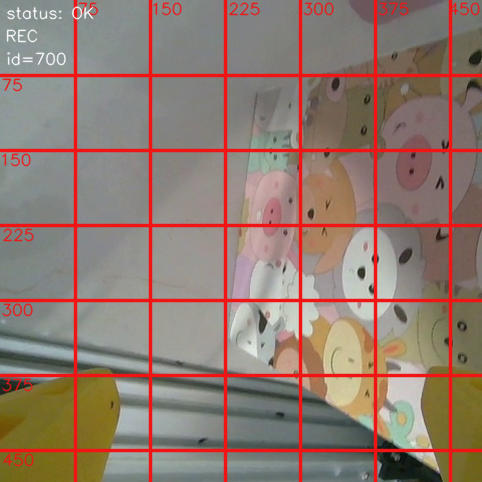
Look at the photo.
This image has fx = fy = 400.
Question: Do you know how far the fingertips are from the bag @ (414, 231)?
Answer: 12.8 cm

